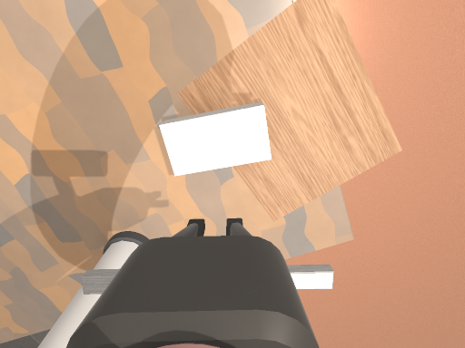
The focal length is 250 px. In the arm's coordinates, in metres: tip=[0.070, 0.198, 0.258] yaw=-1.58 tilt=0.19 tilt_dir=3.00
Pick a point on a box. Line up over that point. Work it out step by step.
Box: pixel (217, 139)
Spot straight below the gripper: (226, 139)
Error right in the picture ≈ -0.012 m
Error up in the picture ≈ 0.001 m
Picture right, in the arm's axes = (cos(yaw), sin(yaw)) = (cos(-1.58), sin(-1.58)) = (-0.009, -1.000)
Picture up, in the arm's axes = (-sin(yaw), cos(yaw)) = (1.000, -0.009)
Move = error right × picture right + error up × picture up = -0.012 × (-0.009, -1.000) + 0.001 × (1.000, -0.009) = (0.001, 0.012) m
Goal = tip + move = (0.070, 0.198) + (0.001, 0.012) = (0.071, 0.210) m
Length of the move = √(0.001² + 0.012²) = 0.012 m
Lined up already (within 0.02 m)? 0.012 < 0.02, so yes
